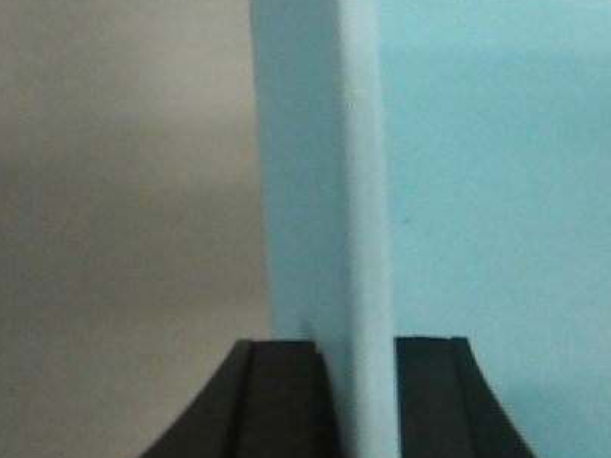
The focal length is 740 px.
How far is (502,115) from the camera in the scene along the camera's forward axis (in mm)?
188

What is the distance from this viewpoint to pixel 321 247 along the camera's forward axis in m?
0.112

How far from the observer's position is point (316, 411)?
91 millimetres

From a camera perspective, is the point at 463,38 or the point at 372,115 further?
the point at 463,38

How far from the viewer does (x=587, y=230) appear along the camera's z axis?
186mm

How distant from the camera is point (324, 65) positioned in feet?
0.348

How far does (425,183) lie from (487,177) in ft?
0.052

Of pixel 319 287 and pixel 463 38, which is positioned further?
pixel 463 38

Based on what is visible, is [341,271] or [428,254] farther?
[428,254]

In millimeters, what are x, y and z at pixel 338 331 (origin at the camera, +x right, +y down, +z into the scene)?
(4, 13, 97)

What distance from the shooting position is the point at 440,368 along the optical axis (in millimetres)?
93

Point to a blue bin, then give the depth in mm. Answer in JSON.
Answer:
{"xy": [599, 225], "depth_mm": 187}

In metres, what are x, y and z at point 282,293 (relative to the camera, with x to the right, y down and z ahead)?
(-0.005, 0.014, 0.159)

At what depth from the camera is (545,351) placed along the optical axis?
17.6 cm

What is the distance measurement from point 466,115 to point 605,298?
0.056 m

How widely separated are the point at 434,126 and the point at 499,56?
0.028m

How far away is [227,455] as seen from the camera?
0.269ft

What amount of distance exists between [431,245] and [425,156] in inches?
0.90
